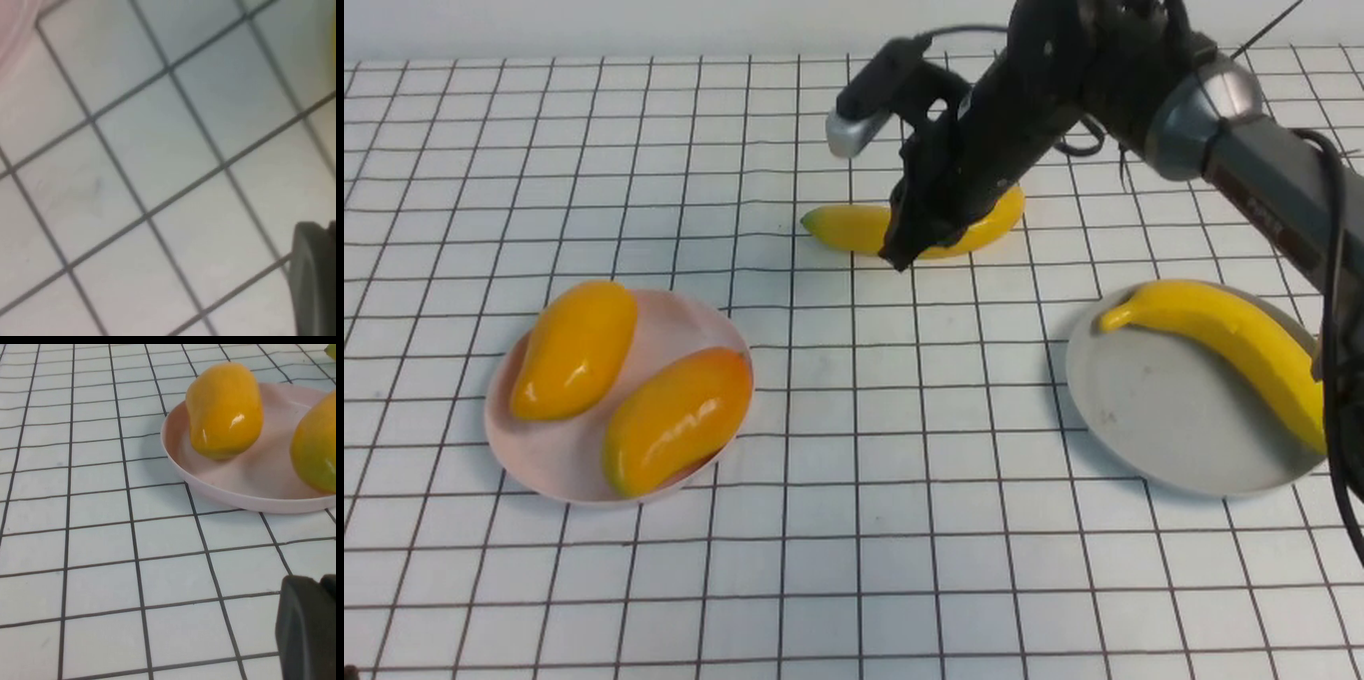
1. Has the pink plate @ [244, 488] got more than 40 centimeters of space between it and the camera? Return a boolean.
false
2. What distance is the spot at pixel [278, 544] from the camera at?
29.6 centimeters
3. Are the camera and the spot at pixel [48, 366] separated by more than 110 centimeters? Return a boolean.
false
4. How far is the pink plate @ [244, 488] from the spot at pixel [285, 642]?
24.4 centimeters
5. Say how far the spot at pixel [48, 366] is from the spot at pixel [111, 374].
9.0 centimeters
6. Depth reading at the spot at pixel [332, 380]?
48.0 centimeters
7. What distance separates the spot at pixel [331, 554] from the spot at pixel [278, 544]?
3.4 centimeters
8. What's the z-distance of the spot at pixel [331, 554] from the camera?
28.8 centimeters
